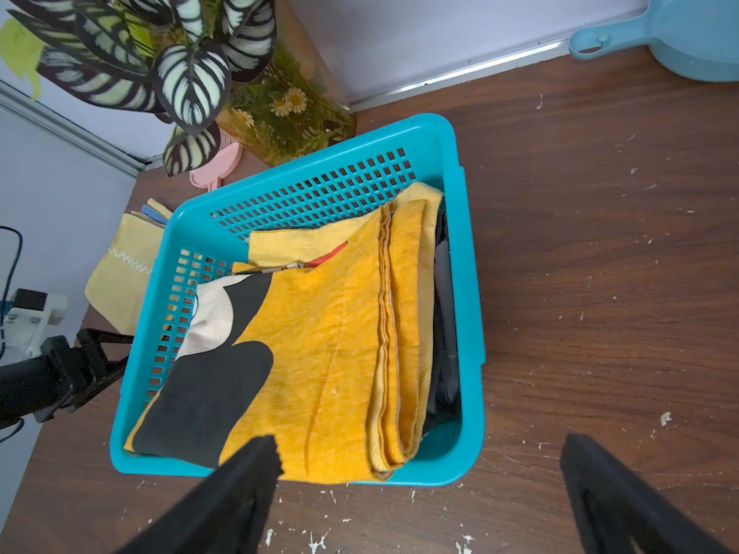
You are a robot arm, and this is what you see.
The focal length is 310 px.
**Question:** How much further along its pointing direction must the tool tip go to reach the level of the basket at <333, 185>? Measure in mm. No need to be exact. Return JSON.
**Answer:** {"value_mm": 266}

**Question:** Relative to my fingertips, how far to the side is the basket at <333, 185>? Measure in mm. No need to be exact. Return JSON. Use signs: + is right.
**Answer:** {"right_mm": -71}

